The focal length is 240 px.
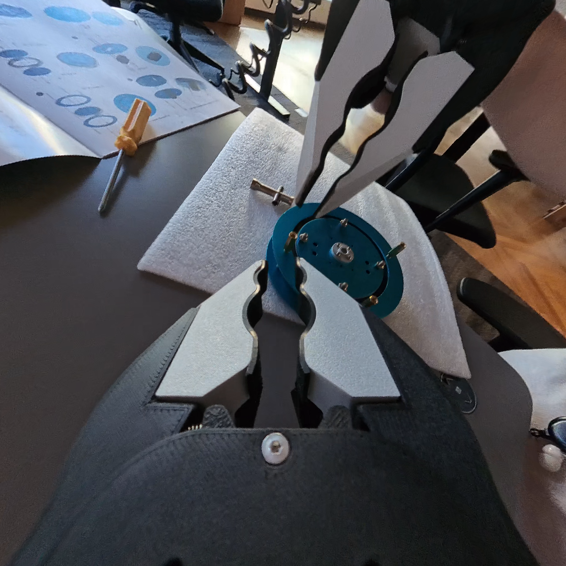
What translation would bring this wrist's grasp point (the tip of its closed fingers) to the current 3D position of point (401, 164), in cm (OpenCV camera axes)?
(42.8, -41.3, 70.1)

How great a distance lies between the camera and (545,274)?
192.9 centimetres

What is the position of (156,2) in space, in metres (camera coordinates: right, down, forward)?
(-0.661, -1.468, 1.242)

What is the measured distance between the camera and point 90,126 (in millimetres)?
223

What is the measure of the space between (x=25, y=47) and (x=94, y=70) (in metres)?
0.058

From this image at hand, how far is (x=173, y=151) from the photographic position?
24.5 cm

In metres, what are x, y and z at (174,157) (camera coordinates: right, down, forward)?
(-0.110, -0.127, 0.241)

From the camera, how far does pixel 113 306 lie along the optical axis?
153 mm

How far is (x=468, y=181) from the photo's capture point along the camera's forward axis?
3.631 feet

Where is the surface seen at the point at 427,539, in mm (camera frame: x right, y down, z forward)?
(24, 42, 39)

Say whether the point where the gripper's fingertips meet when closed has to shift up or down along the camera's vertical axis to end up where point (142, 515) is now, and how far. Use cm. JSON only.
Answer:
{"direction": "down", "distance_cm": 5.5}

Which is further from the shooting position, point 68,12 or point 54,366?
point 68,12

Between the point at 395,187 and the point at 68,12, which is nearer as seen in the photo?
the point at 68,12

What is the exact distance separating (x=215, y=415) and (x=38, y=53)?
0.405 meters

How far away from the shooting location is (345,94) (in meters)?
0.127

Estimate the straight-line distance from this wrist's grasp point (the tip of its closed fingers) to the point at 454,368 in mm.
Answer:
179

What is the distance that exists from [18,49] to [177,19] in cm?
173.2

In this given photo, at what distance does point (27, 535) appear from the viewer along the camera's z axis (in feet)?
0.322

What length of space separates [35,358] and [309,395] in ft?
0.495

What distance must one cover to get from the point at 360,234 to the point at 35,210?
0.252 metres

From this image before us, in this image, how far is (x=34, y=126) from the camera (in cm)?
19.3

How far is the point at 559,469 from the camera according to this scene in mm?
192

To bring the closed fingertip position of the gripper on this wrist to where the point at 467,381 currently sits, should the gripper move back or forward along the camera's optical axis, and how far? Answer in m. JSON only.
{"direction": "forward", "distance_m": 0.055}

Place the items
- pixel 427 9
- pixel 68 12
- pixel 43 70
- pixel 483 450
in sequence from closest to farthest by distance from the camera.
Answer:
pixel 427 9
pixel 483 450
pixel 43 70
pixel 68 12

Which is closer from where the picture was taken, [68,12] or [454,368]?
[454,368]

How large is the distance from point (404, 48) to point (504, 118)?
17.2 centimetres

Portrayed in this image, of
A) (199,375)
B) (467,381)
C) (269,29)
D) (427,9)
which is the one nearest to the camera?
(199,375)
